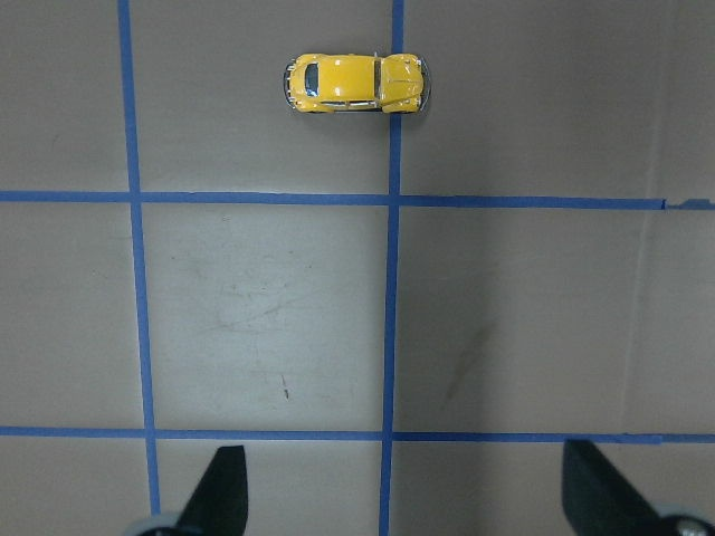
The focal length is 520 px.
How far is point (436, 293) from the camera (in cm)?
50.0
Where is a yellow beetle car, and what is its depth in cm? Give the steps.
Location: (321, 83)
Opposite edges: (356, 55), (356, 109)
Size in the image = 109 - 55 = 54 px
Physical size: about 4.3 cm
Distance = focal length * physical size / size in the image = 520 * 4.3 / 54 = 41.4 cm
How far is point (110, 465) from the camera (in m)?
0.532
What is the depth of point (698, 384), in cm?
52.2
